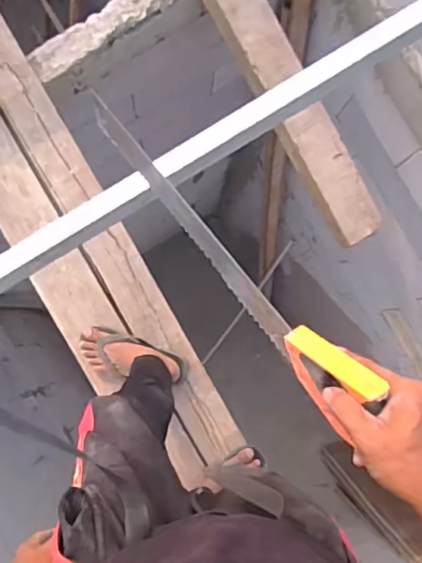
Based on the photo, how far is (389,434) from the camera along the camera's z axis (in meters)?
0.42

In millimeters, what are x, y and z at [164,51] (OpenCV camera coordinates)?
(-145, -659, 1693)

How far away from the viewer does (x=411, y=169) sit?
1.85 meters

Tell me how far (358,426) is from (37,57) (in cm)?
142.7

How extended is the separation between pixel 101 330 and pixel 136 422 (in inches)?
22.16

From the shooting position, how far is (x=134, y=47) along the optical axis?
1.62 m

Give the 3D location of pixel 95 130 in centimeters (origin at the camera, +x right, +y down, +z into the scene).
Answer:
(-34.7, -42.4, 163.4)

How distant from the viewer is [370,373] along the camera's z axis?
1.482ft

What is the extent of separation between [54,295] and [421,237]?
133.4 centimetres

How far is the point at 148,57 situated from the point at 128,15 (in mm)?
128

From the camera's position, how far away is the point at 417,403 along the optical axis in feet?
1.40

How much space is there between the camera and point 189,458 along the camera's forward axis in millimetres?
1349

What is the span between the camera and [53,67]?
59.92 inches

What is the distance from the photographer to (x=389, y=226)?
228.8 centimetres

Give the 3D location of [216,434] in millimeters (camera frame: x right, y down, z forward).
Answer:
(10, 399, 1339)

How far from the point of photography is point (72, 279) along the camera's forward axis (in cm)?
135.8

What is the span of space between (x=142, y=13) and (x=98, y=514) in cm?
143.2
